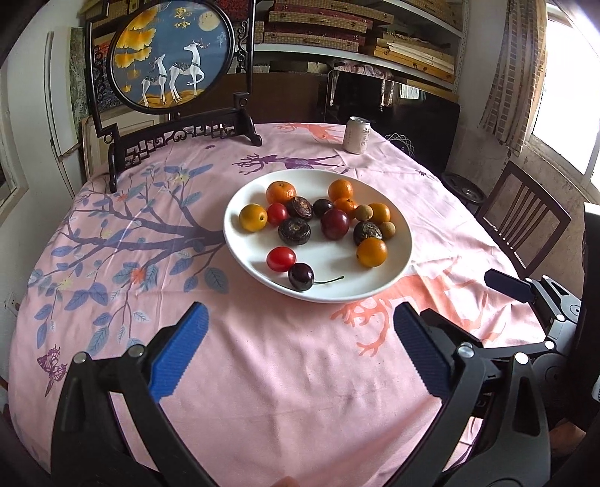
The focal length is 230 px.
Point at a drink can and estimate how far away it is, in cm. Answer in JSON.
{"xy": [357, 132], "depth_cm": 51.7}
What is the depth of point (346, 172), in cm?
44.7
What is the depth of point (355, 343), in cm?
21.4
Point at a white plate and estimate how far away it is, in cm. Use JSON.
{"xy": [332, 259], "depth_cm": 28.5}
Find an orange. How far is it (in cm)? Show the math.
Position in the image: (280, 191)
Edge pixels: (266, 192), (296, 192)
Apparent size = 296 − 266 = 30 px
True size ≈ 4.4 cm
Depth = focal length × true size ÷ apparent size = 230 × 4.4 ÷ 30 = 33.7 cm
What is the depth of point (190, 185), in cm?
38.5
